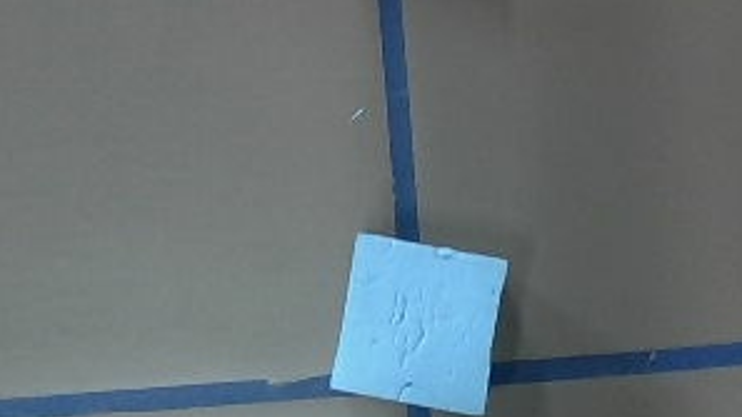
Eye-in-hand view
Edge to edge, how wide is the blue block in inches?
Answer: Just about 2.2 inches.
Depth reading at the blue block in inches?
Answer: Approximately 17.0 inches.
